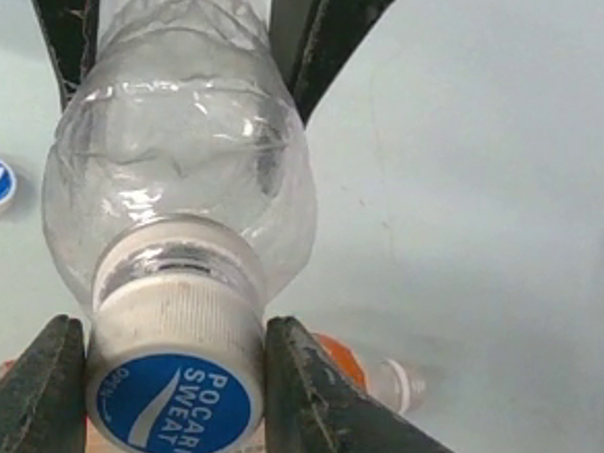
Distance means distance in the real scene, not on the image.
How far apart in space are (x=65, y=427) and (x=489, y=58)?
0.599 metres

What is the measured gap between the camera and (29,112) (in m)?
0.482

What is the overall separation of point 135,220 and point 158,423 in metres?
0.041

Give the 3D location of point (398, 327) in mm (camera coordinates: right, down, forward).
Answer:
(54, 60, 537)

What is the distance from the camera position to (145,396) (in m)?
0.137

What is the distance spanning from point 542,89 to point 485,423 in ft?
0.884

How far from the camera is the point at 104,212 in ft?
0.558

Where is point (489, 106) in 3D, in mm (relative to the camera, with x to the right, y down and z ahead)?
(128, -84, 651)

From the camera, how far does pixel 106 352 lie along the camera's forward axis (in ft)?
0.445

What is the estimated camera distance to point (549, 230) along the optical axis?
62.6 centimetres

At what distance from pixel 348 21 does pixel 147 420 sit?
4.65 inches

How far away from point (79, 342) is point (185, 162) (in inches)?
2.15

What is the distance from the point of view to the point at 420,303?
551 millimetres

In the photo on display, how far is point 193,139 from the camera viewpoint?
0.177 metres

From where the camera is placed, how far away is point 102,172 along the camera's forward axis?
174 millimetres

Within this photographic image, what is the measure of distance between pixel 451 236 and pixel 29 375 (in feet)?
1.607

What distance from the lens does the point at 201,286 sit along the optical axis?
0.468 feet

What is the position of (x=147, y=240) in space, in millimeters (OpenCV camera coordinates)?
(-27, 3, 154)
